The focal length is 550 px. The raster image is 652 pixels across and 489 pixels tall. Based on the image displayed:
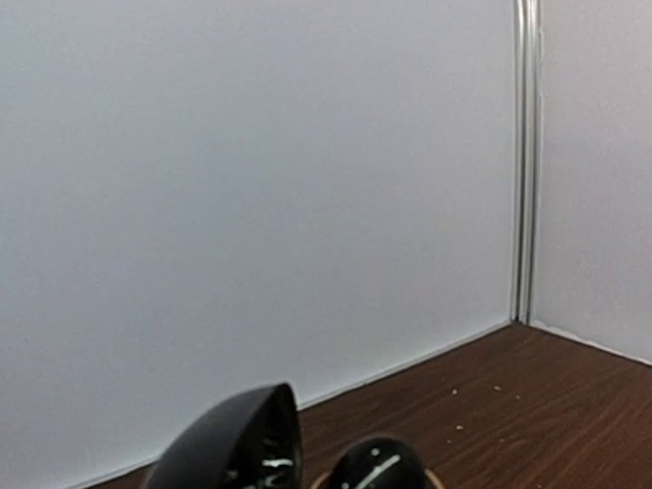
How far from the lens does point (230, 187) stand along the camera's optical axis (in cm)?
60.0

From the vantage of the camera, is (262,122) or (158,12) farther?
(262,122)

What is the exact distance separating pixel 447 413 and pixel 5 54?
619mm

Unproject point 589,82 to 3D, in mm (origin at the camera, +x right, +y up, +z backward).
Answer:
(413, 269, -782)

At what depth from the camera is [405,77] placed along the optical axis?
72.1 centimetres

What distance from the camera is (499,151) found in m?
0.859

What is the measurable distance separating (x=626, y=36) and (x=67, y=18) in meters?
0.751

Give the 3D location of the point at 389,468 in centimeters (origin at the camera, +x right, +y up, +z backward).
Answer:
(0.9, -3.3, -7.6)

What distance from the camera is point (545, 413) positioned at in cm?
60.1

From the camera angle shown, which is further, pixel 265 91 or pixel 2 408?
pixel 265 91

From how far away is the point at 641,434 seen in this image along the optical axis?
52.8cm

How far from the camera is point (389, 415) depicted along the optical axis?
633mm

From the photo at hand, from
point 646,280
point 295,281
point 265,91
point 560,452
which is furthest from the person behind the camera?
point 646,280

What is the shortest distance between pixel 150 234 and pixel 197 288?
0.082 meters

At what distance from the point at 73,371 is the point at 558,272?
30.21 inches

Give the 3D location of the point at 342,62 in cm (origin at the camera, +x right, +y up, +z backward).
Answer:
(1.8, 22.7, -65.9)

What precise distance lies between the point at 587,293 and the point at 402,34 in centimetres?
51.7

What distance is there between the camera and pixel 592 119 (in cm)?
78.9

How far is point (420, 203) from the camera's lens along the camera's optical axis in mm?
770

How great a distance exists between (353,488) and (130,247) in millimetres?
515

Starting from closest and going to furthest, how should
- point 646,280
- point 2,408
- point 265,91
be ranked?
point 2,408, point 265,91, point 646,280

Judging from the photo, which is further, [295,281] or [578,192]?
[578,192]

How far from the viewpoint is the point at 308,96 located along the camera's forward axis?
0.640 m
